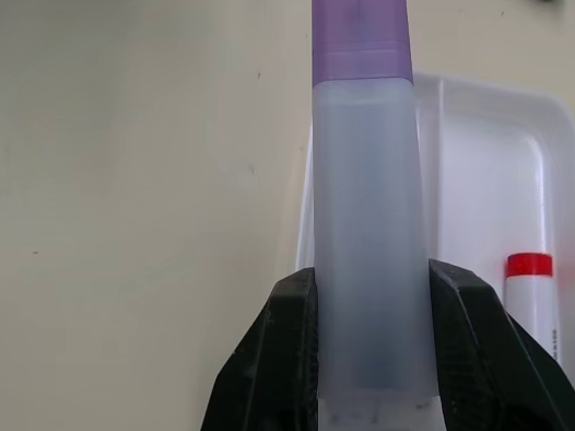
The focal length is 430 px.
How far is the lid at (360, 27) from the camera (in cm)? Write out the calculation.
True size ≈ 2.2 cm
Edges: (313, 29), (407, 26)
Apparent size = sqrt((407 - 313)^2 + (29 - 26)^2) = 94 px
Depth = focal length * true size / apparent size = 430 * 2.2 / 94 = 10.1 cm
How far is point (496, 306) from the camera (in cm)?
7.1
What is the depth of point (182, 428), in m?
0.123
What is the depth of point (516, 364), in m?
0.062
